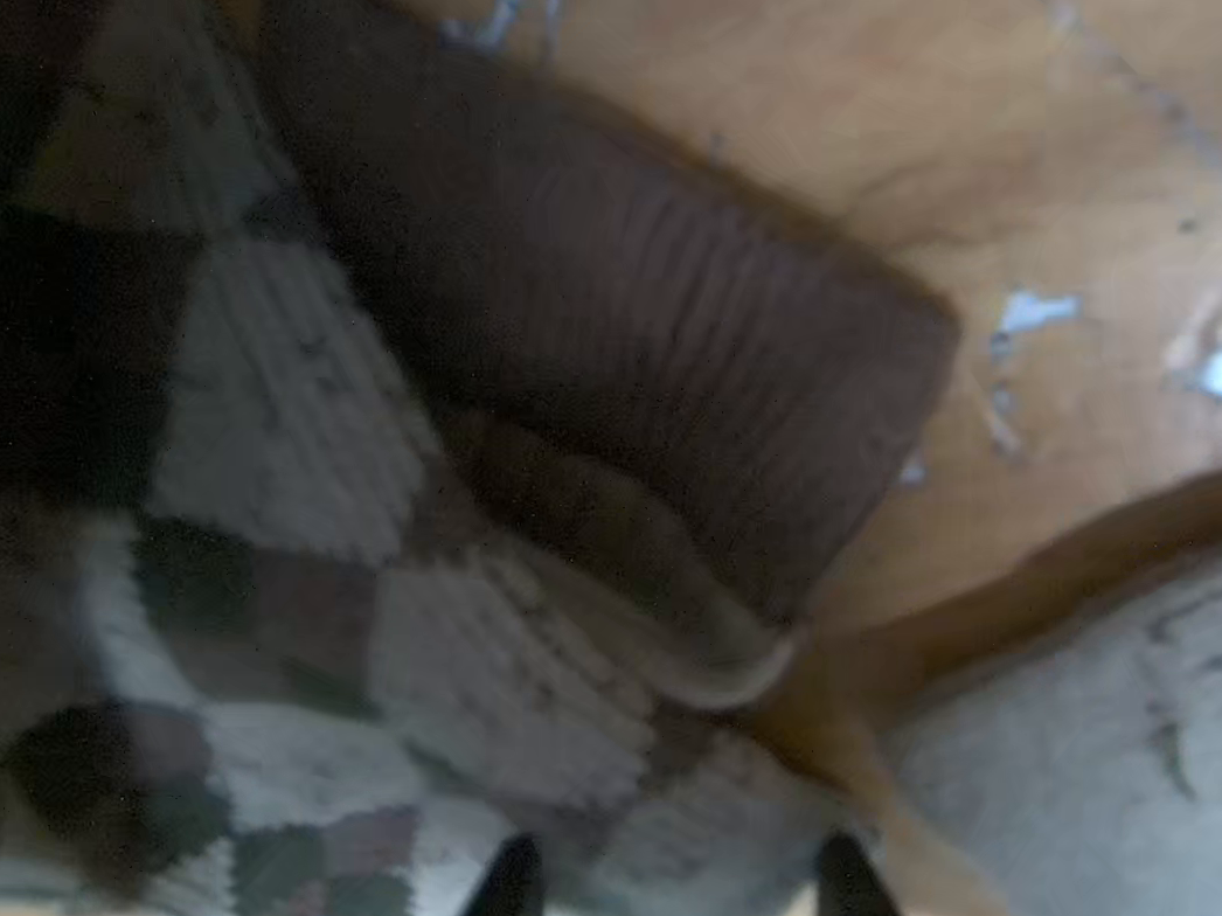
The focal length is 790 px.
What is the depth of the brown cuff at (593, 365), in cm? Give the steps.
Real span: about 5.9 cm
Edge pixels: (309, 198), (862, 524)
Apparent span = sqrt((862 - 309)^2 + (524 - 198)^2) = 642 px
Depth = focal length * real span / apparent span = 790 * 5.9 / 642 = 7.3 cm
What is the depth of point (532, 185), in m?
0.068
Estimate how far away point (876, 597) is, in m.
0.076
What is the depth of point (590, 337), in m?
0.073
